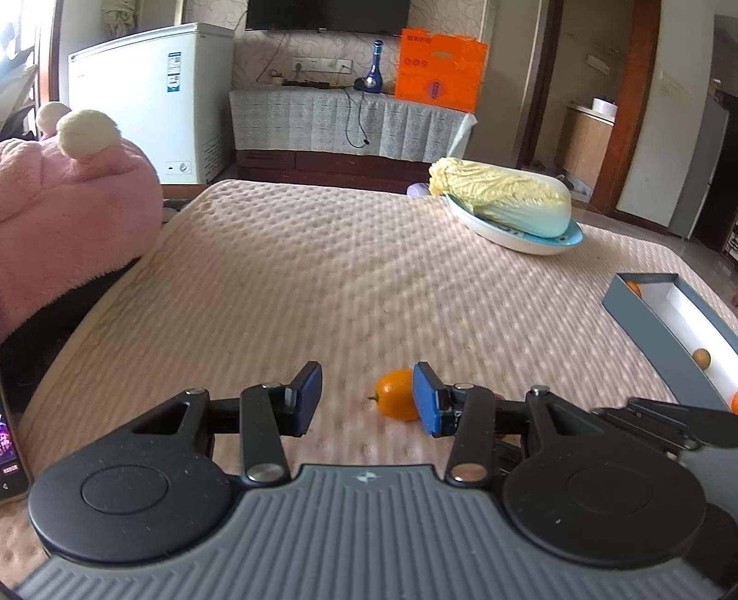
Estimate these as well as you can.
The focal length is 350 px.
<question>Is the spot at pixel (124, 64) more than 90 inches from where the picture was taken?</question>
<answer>no</answer>
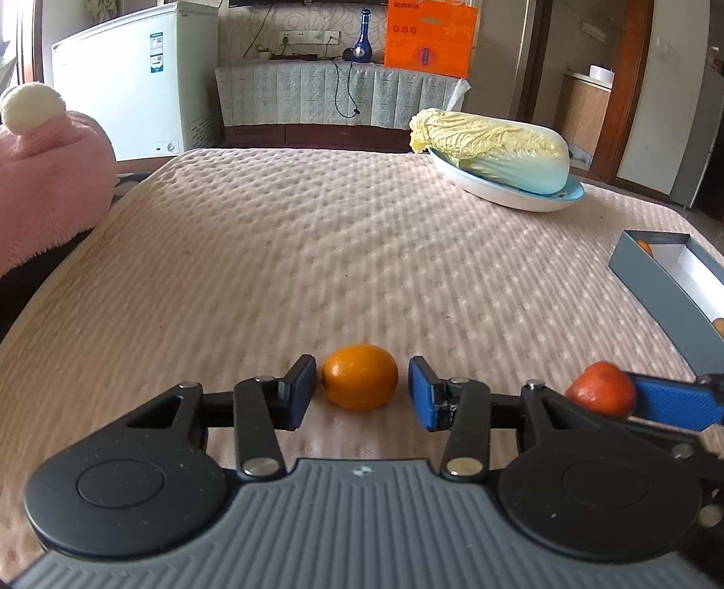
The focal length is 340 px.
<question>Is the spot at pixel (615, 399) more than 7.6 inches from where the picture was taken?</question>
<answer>no</answer>
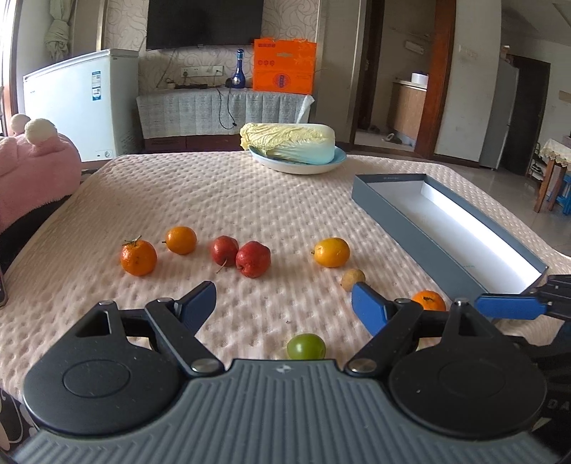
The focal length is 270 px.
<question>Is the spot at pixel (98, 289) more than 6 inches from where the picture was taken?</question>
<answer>yes</answer>
